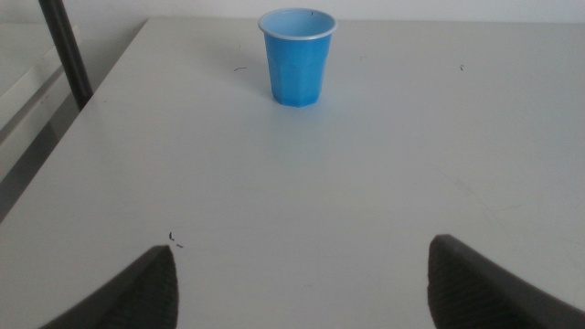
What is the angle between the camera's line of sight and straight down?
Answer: 52 deg
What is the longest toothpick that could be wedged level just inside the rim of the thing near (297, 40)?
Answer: 2.5 in
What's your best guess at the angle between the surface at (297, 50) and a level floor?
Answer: 73 deg
